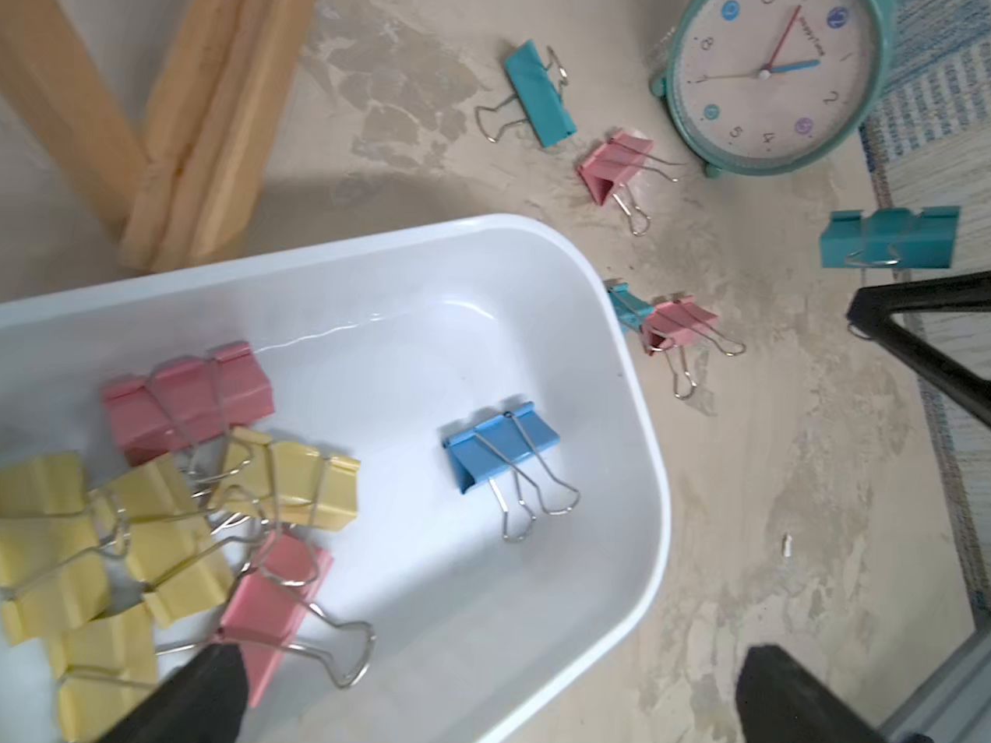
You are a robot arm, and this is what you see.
If a scanner swept across the photo starting from its left edge, which would it reach first, the blue clip located at (535, 92) or the wooden easel?
=> the wooden easel
If someone said the pink clip located at (177, 407) is to the right of the blue clip located at (535, 92) in this photo, would they be right?
=> no
Is it correct to say that the blue clip located at (535, 92) sits nearer to the camera than the wooden easel?
=> no
To move the wooden easel toward the frame edge it is already nearest, should the wrist yaw left or right?
=> right
Suppose both were swapped for identical balls at the same spots. Which ball would appear larger, the pink clip located at (177, 407) or the blue clip located at (535, 92)?
=> the pink clip
